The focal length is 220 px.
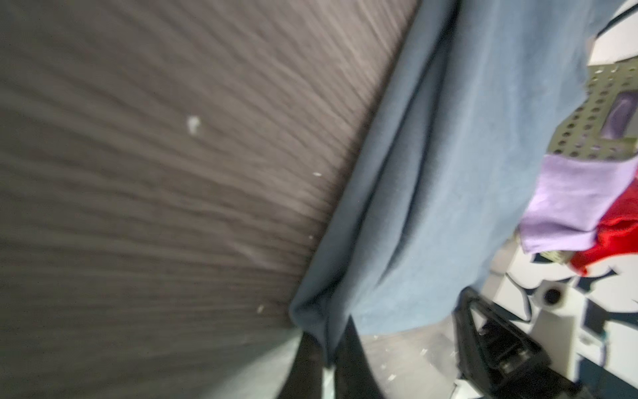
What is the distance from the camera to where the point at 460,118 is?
2.94 inches

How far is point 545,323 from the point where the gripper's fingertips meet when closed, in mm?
269

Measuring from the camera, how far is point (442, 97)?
0.243 ft

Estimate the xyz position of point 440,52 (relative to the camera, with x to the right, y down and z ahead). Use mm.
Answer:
(37, -42, 73)

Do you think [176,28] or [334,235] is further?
[334,235]

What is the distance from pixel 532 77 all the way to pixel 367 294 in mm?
118

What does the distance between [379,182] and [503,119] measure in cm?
7.5

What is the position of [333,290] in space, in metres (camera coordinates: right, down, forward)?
(0.003, 0.038, 0.091)

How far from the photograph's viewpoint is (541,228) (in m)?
0.354

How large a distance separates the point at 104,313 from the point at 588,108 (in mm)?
511

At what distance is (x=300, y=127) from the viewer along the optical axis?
0.062 m

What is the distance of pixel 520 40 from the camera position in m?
0.089

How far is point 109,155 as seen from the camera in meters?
0.040

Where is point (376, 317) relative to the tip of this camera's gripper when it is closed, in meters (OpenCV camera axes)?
(0.028, 0.012, 0.025)

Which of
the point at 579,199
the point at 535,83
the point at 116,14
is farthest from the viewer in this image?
the point at 579,199

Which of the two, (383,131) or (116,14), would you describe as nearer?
(116,14)

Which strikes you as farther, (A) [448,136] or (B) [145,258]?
(A) [448,136]

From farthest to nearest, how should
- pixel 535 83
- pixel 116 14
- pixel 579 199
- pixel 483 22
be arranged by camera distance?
1. pixel 579 199
2. pixel 535 83
3. pixel 483 22
4. pixel 116 14

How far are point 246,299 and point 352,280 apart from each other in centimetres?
3.9

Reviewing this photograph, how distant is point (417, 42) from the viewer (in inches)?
2.73

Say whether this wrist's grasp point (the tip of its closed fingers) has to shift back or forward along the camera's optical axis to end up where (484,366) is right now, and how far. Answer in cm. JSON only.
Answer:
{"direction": "forward", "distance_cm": 11.0}

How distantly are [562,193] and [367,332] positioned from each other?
35.3 centimetres

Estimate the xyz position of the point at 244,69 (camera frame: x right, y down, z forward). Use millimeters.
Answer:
(-18, -25, 49)

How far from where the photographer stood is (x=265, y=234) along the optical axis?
0.220ft

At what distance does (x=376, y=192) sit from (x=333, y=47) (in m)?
0.046

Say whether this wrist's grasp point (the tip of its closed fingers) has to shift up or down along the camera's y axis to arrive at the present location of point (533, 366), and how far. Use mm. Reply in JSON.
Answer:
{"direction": "down", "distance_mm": 93}

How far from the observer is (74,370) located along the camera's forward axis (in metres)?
0.047
